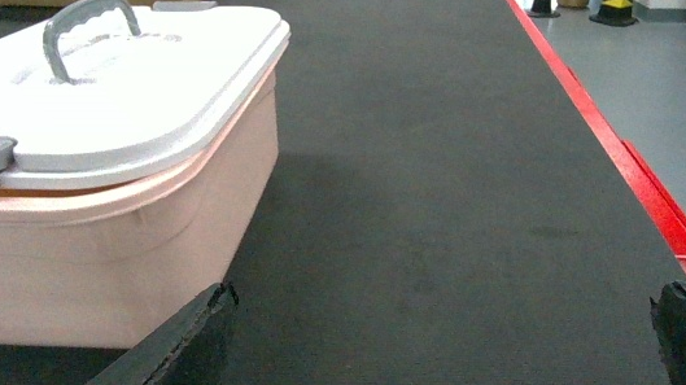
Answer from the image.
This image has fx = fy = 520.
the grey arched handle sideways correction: 24.0 centimetres to the left
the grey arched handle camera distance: 38.5 centimetres
